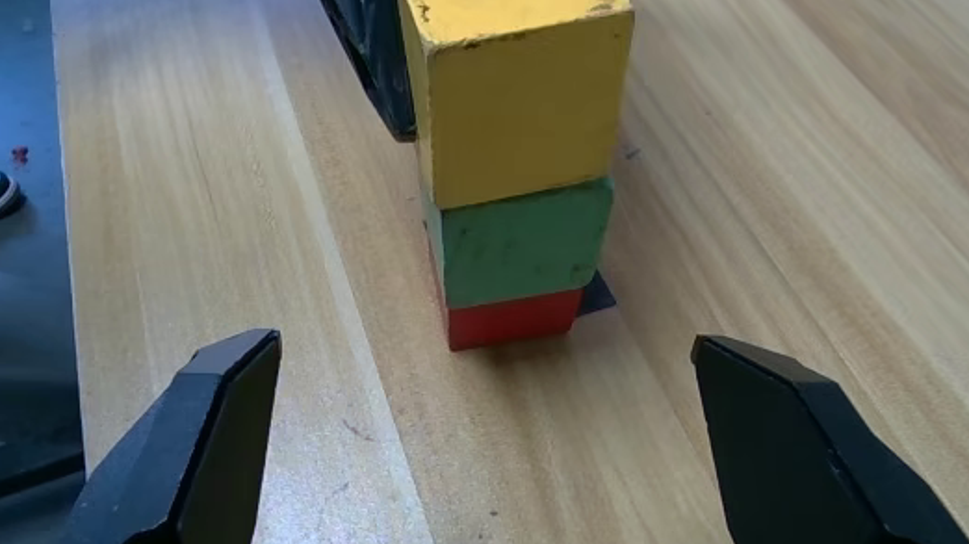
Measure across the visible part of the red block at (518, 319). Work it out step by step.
True size ≈ 3.9 cm
Endpoints: (448, 330), (577, 311)
Apparent size = √((577 - 448)² + (330 - 311)²) = 130 px
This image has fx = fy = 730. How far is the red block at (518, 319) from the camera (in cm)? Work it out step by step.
Depth = focal length × true size / apparent size = 730 × 3.9 / 130 = 21.9 cm
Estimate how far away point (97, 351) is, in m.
0.23
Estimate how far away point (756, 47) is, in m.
0.30
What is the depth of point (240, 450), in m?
0.10
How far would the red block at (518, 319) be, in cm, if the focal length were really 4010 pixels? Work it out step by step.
Depth = focal length × true size / apparent size = 4010 × 3.9 / 130 = 120.3 cm
